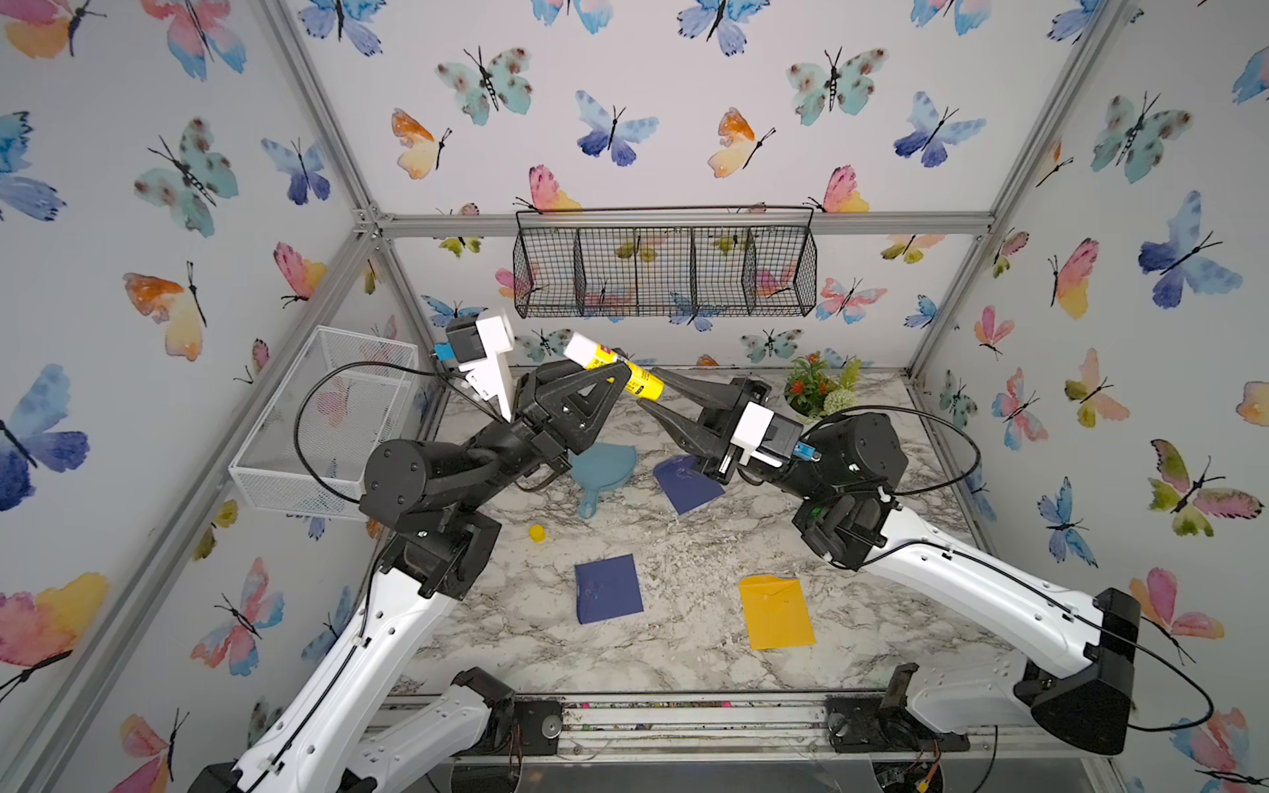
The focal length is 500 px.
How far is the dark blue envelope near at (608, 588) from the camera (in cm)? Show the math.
Endpoints: (577, 595), (639, 582)
Actual size ≈ 11.3 cm
Size in the image = √((639 - 577)² + (595 - 582)²) = 63 px
Distance from the camera = focal length × actual size / size in the image = 500 × 11.3 / 63 = 89.7 cm
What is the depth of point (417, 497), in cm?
37.1
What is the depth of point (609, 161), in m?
0.891
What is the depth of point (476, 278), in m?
1.062
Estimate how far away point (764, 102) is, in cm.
82.5
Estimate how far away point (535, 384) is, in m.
0.439
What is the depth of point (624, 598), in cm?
88.2
